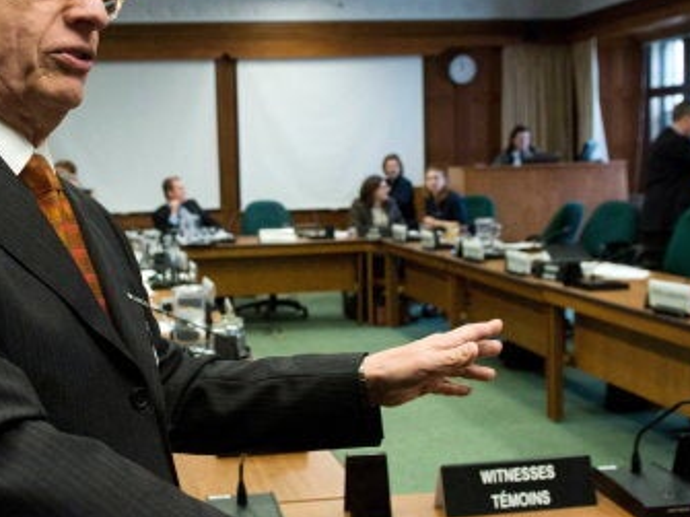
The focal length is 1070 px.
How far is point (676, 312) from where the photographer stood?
4100 mm

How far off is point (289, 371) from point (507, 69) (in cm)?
1140

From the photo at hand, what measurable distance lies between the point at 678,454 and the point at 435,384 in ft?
2.57

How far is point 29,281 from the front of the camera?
0.95 m

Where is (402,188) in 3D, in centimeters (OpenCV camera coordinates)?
(54, -65, 1004)

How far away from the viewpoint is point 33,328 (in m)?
0.93

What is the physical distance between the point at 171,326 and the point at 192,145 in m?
8.54

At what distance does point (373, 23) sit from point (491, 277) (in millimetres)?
6520

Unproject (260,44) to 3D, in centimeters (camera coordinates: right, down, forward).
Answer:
(-93, -235, 1178)

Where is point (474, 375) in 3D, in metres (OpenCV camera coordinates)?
(0.16, 0.15, 1.35)

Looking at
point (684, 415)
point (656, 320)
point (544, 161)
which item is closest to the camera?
point (656, 320)

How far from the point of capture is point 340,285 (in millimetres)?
8650

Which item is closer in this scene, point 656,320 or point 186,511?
point 186,511

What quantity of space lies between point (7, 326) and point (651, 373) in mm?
3907

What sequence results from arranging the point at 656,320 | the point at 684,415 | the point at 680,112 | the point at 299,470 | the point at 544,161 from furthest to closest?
the point at 544,161 → the point at 680,112 → the point at 684,415 → the point at 656,320 → the point at 299,470

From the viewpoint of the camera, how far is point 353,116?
39.5 ft

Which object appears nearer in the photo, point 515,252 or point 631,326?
point 631,326

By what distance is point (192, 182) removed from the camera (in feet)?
38.5

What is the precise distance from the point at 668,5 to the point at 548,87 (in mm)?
2381

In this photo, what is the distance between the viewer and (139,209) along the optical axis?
11.7 metres

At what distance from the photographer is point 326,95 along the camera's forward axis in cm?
1199

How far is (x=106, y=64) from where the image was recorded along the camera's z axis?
11389mm

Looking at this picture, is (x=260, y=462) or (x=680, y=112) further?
(x=680, y=112)
